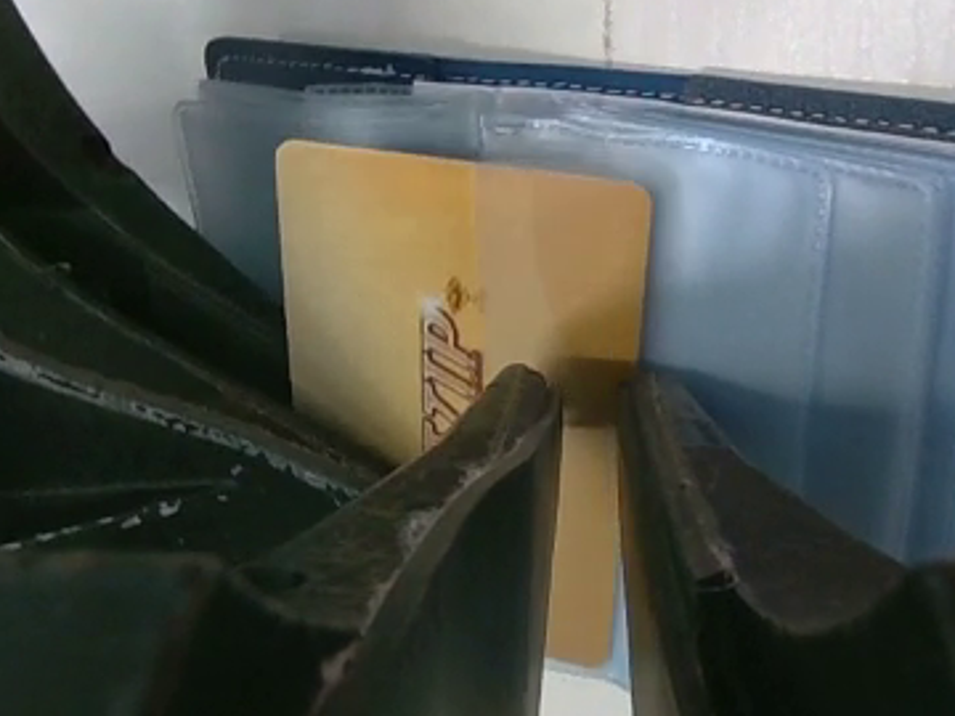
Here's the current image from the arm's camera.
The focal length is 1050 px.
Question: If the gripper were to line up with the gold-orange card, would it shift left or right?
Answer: left

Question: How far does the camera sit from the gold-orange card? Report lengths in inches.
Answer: 6 inches

